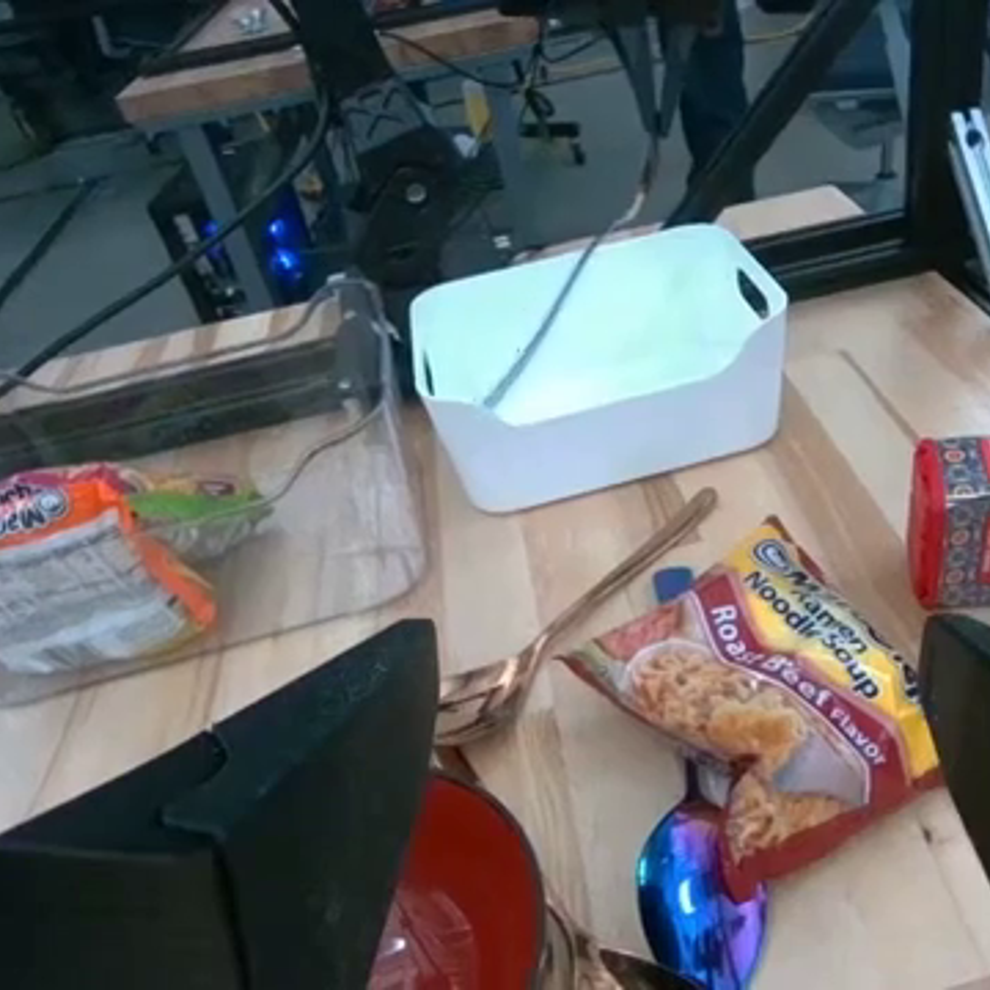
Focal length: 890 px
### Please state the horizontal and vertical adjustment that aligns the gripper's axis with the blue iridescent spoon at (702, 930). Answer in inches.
Right: 0.7 in, down: 6.9 in.

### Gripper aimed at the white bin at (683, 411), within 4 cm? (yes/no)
No.

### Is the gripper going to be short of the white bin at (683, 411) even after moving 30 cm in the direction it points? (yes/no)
Yes.

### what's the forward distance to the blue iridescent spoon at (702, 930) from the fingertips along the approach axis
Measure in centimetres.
12.9 cm.

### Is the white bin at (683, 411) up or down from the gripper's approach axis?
Down.

